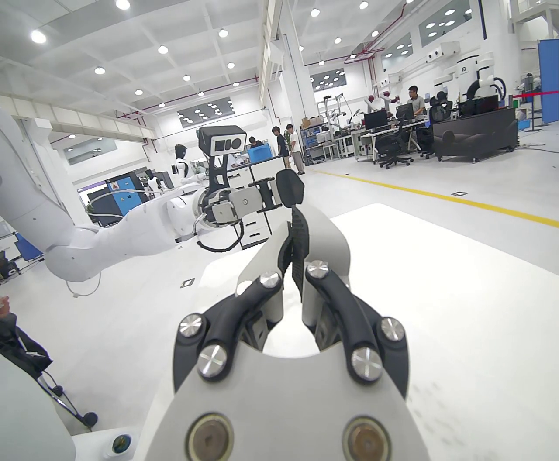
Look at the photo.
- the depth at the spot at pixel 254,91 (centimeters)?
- About 599 cm.
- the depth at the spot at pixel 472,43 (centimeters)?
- About 422 cm.
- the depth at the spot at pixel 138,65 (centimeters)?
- About 399 cm.
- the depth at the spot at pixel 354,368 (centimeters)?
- About 5 cm.
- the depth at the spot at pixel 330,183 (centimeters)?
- About 426 cm.
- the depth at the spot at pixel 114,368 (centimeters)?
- About 134 cm.
